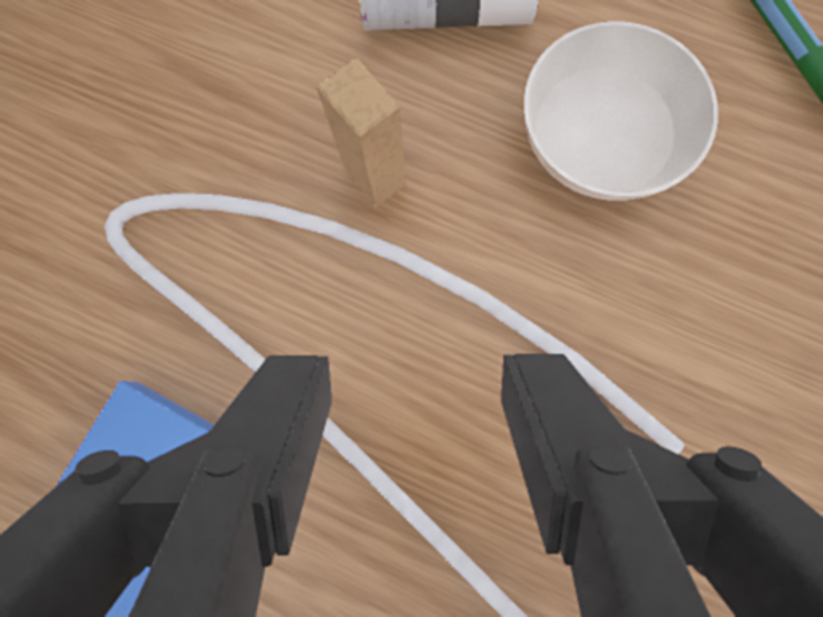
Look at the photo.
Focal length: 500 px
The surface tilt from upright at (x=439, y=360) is 90 deg.
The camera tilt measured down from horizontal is 80 deg.
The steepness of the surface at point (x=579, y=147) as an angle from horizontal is 0 deg.
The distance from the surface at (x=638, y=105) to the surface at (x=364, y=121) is 4 inches.
